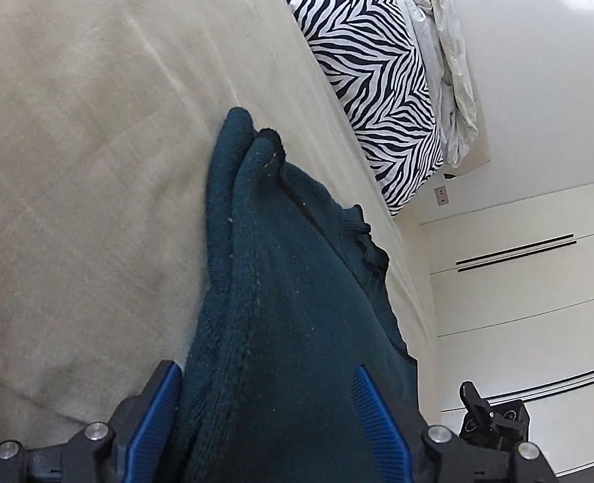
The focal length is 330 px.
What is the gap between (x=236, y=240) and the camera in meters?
0.146

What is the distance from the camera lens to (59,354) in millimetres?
68

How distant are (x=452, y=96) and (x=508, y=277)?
1580 millimetres

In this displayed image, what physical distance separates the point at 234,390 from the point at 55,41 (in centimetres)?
14.8

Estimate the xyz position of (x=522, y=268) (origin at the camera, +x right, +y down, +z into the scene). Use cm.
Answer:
(156.4, 13.7, 189.2)

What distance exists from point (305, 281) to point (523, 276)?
2263mm

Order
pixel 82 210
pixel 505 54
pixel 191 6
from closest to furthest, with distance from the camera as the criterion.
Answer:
1. pixel 82 210
2. pixel 191 6
3. pixel 505 54

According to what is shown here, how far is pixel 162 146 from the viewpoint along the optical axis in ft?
0.421

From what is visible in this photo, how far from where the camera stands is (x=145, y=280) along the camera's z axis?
4.12 inches

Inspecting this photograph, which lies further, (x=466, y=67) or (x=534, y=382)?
(x=534, y=382)

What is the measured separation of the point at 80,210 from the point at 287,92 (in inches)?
10.98

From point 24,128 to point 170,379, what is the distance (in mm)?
93

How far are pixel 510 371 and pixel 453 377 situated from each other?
1.221 ft

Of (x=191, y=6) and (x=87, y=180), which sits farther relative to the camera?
(x=191, y=6)

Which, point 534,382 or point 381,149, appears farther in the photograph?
point 534,382

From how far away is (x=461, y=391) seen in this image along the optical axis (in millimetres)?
236

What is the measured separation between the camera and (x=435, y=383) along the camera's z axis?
912mm

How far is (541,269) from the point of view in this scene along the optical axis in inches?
70.91

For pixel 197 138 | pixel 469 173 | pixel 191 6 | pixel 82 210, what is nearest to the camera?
pixel 82 210

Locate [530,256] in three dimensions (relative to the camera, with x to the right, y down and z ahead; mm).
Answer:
(1650, 51, 1909)

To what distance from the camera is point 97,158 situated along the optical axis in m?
0.095

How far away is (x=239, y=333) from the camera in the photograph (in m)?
0.124

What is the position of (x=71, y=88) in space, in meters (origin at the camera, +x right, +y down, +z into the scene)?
(-0.077, -0.057, 0.088)
